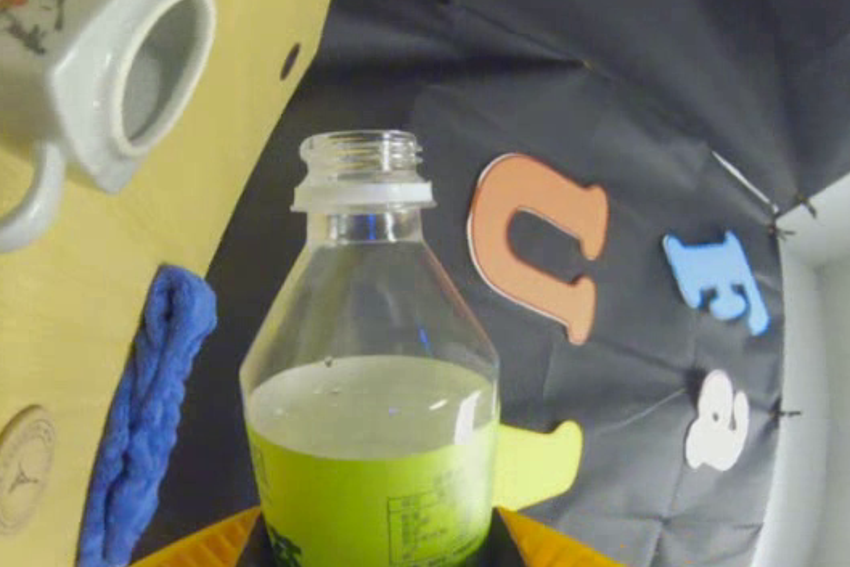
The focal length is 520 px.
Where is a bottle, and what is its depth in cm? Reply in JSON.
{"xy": [370, 360], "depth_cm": 10.5}
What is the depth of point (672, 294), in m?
1.039
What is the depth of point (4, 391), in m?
0.193
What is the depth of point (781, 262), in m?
1.358
